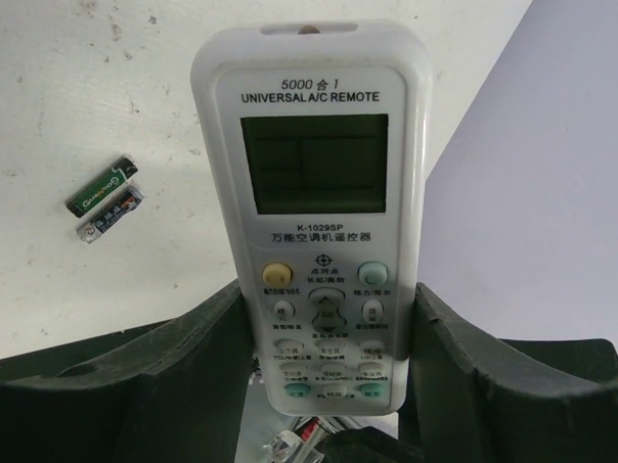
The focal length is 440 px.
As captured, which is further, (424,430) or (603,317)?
(603,317)

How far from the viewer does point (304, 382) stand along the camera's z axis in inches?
5.66

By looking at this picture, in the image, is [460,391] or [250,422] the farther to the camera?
[250,422]

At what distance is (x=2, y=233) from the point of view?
9.48 inches

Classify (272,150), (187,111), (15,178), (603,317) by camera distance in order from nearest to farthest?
1. (272,150)
2. (15,178)
3. (187,111)
4. (603,317)

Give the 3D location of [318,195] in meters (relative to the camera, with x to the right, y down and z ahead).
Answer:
(0.002, -0.008, 0.101)

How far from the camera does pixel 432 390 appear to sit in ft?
0.33

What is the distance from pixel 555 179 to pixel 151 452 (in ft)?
2.51

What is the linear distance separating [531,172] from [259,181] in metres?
0.73

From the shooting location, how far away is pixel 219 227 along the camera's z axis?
0.38m

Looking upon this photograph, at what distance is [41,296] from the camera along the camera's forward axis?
0.925ft

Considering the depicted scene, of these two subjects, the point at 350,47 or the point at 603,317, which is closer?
the point at 350,47

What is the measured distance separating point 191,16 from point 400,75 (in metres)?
0.21

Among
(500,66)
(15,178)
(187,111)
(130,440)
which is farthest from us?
(500,66)

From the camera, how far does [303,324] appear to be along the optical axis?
12.6 centimetres

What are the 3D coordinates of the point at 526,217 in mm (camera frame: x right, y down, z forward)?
(367, -24, 717)

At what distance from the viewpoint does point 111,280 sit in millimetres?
318

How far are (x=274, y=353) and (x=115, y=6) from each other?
0.18 m

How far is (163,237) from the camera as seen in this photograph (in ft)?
1.09

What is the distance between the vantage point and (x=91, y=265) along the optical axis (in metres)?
0.30

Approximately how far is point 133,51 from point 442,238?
25.80 inches

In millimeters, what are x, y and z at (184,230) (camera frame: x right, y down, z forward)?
(-94, -1, 347)

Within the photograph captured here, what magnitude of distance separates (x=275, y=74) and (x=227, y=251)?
333mm
